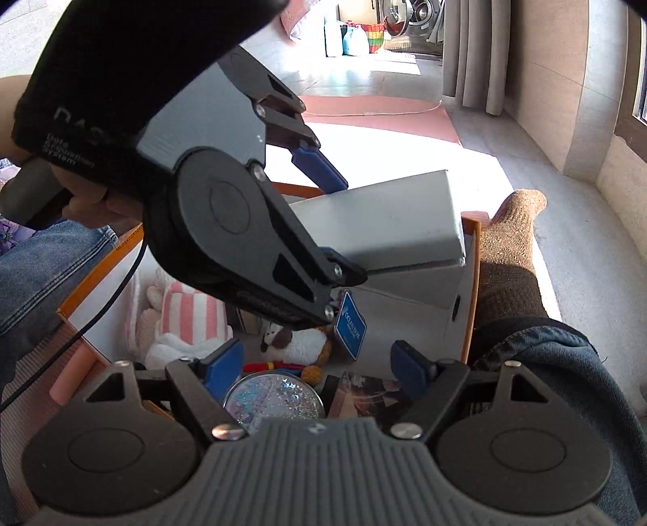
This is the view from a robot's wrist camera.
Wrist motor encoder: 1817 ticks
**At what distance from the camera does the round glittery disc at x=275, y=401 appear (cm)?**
about 18.5 cm

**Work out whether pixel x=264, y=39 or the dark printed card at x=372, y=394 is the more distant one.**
pixel x=264, y=39

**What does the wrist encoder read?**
The wrist motor encoder reads 1817 ticks.

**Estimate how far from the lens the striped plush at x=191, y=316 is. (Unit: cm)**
about 20.1 cm

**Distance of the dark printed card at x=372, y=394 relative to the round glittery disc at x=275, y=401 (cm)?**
about 6.3 cm

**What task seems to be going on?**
Handling items in a box with grippers

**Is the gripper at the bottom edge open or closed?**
The gripper at the bottom edge is open.

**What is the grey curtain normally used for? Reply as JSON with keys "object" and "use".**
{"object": "grey curtain", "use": "blocking light and giving privacy"}

